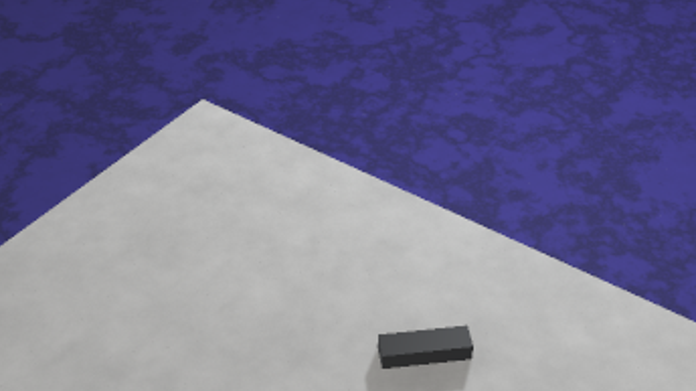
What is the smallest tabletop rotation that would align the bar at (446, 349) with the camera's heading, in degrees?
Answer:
83°
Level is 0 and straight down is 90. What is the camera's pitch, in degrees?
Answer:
42°
